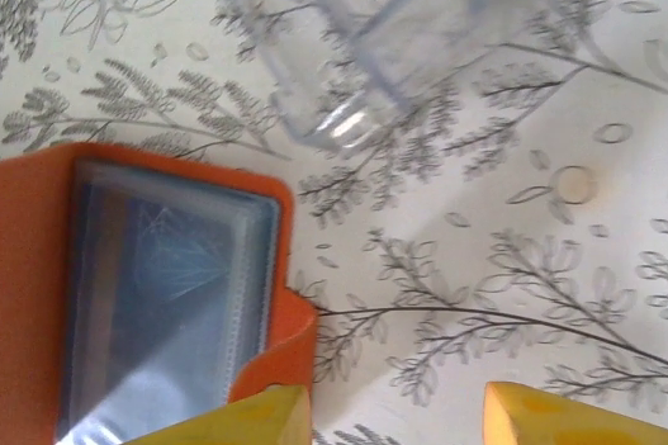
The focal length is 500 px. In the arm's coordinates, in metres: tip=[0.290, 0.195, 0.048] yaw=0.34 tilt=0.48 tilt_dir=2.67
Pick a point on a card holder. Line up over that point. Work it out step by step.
Card holder: at (33, 245)
Spot straight below the gripper: (443, 345)
Gap right in the picture ≈ -0.122 m
Gap up in the picture ≈ 0.024 m
Picture right, in the arm's axes = (cos(yaw), sin(yaw)) = (cos(0.34), sin(0.34)) = (0.943, 0.333)
Picture up, in the arm's axes = (-sin(yaw), cos(yaw)) = (-0.333, 0.943)
Move = gap right × picture right + gap up × picture up = -0.122 × (0.943, 0.333) + 0.024 × (-0.333, 0.943) = (-0.123, -0.018) m
Goal = tip + move = (0.290, 0.195) + (-0.123, -0.018) = (0.167, 0.177) m
Length of the move = √((-0.123)² + (-0.018)²) = 0.124 m
Lined up already (within 0.02 m)? 0.124 ≥ 0.02, so no
